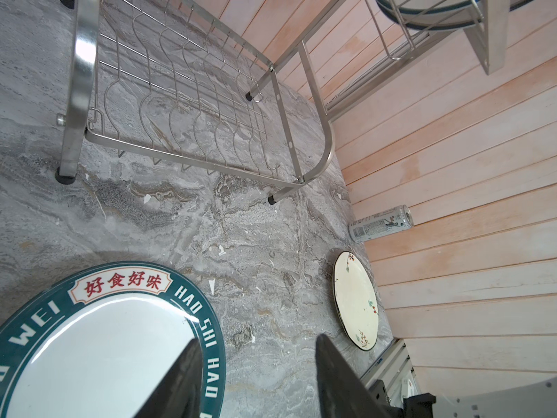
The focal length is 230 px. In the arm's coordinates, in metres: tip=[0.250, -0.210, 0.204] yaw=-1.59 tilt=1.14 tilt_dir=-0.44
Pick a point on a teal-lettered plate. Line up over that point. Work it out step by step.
Teal-lettered plate: pixel (81, 356)
Spot straight below the gripper: (118, 355)
Error right in the image ≈ -0.029 m
Error up in the image ≈ -0.001 m
Image right, in the arm's axes = (cos(yaw), sin(yaw)) = (cos(-1.59), sin(-1.59)) = (-0.019, -1.000)
Image up, in the arm's axes = (-sin(yaw), cos(yaw)) = (1.000, -0.019)
Move = error right × image right + error up × image up = -0.029 × (-0.019, -1.000) + (-0.001) × (1.000, -0.019) = (0.000, 0.029) m
New position = tip + move = (0.250, -0.210) + (0.000, 0.029) = (0.250, -0.181) m
Length of the move = √(0.000² + 0.029²) = 0.029 m
Lined up to begin with (within 0.02 m)? 0.029 ≥ 0.02, so no
